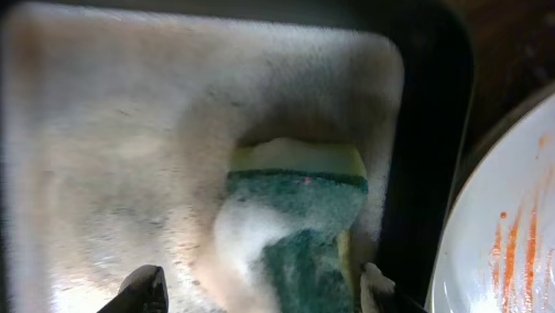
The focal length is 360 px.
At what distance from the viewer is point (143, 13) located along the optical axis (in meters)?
0.144

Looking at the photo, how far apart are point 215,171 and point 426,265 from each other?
9.4cm

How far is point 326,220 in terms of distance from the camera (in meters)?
0.136

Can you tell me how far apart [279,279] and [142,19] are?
11.9 centimetres

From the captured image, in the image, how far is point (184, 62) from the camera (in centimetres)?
14.9

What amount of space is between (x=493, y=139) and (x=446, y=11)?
0.076m

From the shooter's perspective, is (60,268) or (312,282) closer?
(312,282)

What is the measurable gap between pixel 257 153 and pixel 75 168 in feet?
0.280

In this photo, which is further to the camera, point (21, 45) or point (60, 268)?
point (60, 268)

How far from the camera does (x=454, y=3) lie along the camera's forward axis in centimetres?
14.6

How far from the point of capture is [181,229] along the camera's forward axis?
0.537 ft

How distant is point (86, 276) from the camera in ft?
0.549

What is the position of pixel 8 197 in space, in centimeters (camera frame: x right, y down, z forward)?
(-12.4, 1.9, 15.8)

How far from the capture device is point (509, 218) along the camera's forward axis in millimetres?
169

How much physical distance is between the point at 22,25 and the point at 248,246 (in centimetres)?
13.0

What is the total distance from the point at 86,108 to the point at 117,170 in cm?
3.0

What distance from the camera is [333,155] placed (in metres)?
0.139

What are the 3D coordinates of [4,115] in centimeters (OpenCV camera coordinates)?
(-12.0, -1.8, 15.0)

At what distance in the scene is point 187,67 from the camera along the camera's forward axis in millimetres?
149

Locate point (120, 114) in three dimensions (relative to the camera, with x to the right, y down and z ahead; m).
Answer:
(-0.068, -0.018, 0.152)
